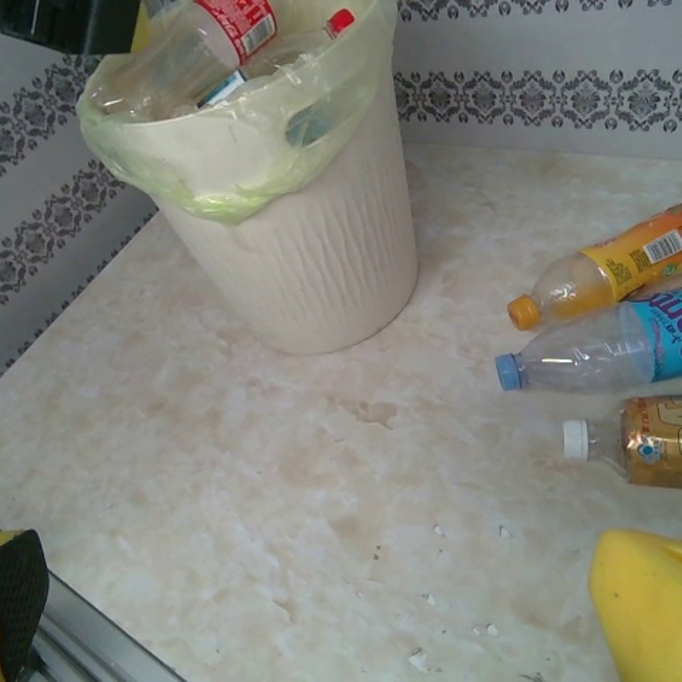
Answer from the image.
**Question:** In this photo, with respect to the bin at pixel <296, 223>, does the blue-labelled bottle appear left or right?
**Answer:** right

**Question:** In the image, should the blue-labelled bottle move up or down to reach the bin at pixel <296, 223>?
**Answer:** up

